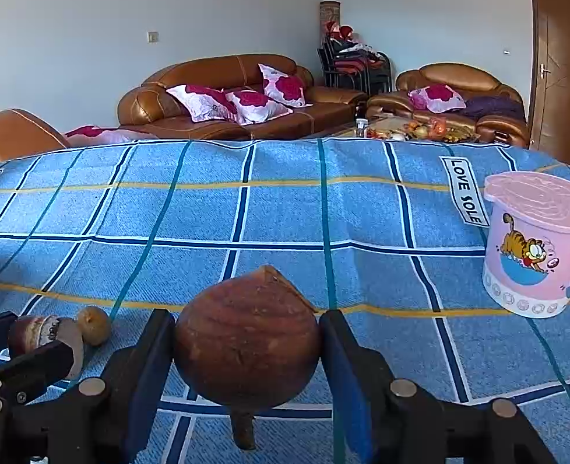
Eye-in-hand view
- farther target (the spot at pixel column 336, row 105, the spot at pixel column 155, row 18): the spot at pixel column 336, row 105
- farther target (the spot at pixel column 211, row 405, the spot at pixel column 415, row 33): the spot at pixel column 415, row 33
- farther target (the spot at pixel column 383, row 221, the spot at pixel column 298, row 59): the spot at pixel column 298, row 59
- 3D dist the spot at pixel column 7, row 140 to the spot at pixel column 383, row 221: 1.26 m
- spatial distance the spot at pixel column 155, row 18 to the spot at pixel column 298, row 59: 1.85 m
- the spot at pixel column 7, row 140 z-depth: 0.94 m
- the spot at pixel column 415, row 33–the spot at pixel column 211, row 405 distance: 4.27 m
